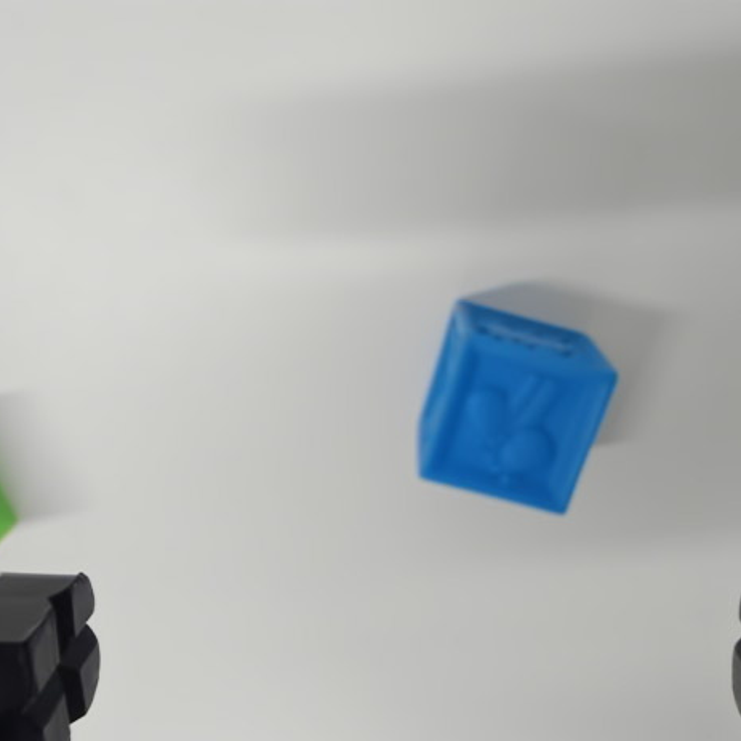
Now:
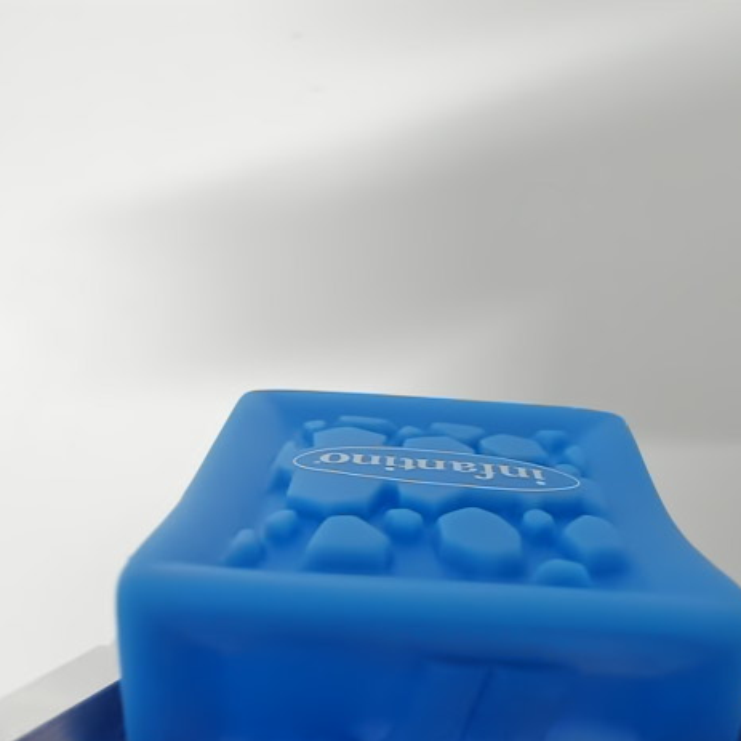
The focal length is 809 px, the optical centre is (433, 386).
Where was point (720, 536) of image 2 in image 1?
[606, 485]
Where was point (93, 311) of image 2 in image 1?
[250, 296]
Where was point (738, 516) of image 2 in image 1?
[618, 473]
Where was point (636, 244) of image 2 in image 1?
[580, 304]
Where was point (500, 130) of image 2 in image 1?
[511, 227]
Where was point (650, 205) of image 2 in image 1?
[591, 283]
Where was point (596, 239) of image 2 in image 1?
[557, 297]
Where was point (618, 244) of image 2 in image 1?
[570, 302]
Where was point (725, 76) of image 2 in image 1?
[643, 217]
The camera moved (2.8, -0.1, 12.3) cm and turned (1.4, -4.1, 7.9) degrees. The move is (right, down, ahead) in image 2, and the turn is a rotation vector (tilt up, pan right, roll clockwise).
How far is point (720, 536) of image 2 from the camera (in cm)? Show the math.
In image 1: (606, 485)
Lens distortion: small
Corrected for the turn = (606, 485) rotated by (-1.4, 4.1, -7.9) degrees = (682, 478)
Shift in y = 478 − 536 = -58 px
Pixels from centre = 478 − 386 = 92 px
Depth = (focal length × move down − pixels from centre × move ahead) / shift = (809 × (-0.1) − 92 × 12.3) / (-58) = (-80.9 − 1131.6) / (-58) = -1212.5 / (-58) = 20.9 cm
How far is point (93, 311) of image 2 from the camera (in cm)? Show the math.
In image 1: (250, 296)
Lens distortion: small
Corrected for the turn = (250, 296) rotated by (-1.4, 4.1, -7.9) degrees = (301, 339)
Shift in x = 301 − 93 = 208 px
Pixels from centre = 301 − 433 = -132 px
Depth = (focal length × move right − pixels from centre × move ahead) / shift = (809 × 2.8 − (-132) × 12.3) / 208 = (2265.2 − (-1623.6)) / 208 = 3888.8 / 208 = 18.7 cm
